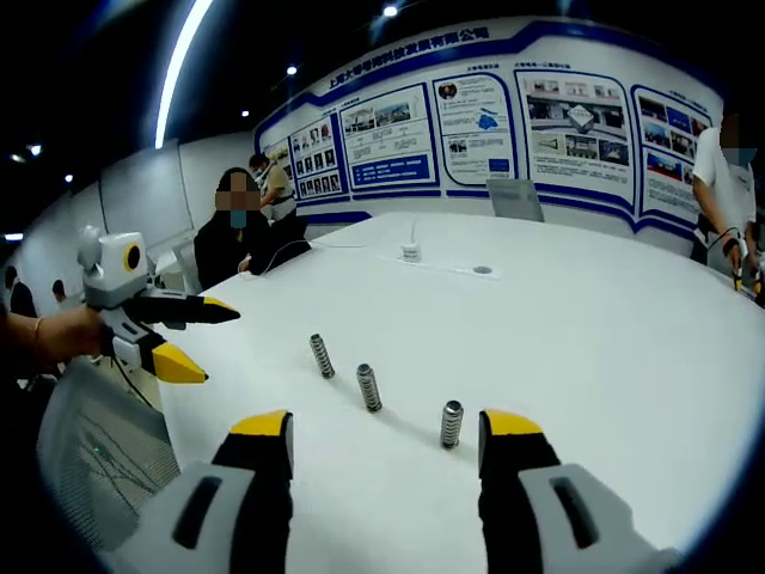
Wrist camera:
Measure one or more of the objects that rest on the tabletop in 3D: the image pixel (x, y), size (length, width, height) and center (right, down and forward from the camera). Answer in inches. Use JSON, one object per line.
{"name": "metal spring", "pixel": [452, 413], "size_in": [0.6, 0.4, 2.3], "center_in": [2.1, 4.4, 6.7]}
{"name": "metal spring", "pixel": [366, 378], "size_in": [0.6, 0.4, 2.2], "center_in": [-0.5, 3.9, 8.7]}

